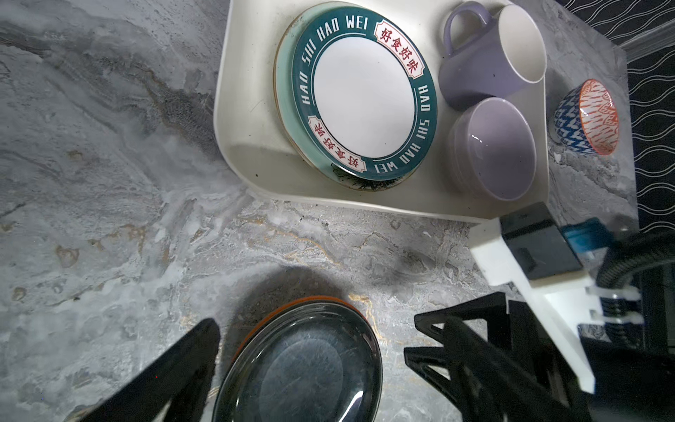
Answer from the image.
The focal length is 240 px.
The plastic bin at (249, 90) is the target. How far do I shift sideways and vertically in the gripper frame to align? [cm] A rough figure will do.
left: 8 centimeters, up: 7 centimeters

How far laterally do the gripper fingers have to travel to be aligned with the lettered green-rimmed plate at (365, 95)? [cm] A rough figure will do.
right: 4 centimeters

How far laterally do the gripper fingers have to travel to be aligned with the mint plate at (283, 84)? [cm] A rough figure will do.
left: 4 centimeters

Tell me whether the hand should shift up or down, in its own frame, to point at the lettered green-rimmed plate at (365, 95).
up

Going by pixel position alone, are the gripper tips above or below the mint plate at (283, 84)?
below

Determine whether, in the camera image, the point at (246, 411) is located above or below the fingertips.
below

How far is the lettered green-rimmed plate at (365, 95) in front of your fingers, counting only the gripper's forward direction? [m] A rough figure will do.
0.24 meters

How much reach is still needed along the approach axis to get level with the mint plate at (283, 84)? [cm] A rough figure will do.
19 centimeters

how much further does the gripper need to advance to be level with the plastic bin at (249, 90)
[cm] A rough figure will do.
20 centimeters

